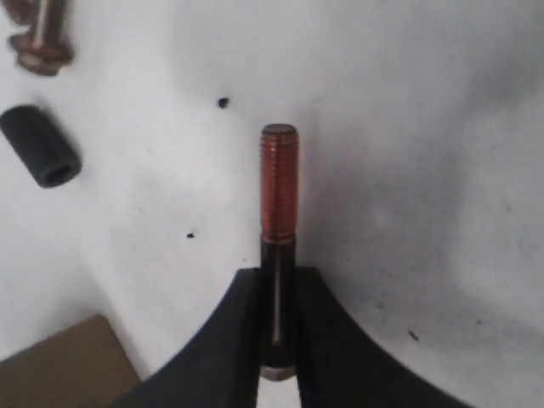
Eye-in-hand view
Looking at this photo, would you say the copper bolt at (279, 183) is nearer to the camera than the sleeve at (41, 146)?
Yep
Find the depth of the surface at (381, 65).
I'd estimate 97 mm.
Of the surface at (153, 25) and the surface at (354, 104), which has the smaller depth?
Should be the surface at (354, 104).
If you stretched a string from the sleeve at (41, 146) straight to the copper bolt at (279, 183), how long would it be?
Straight line: 117 mm.
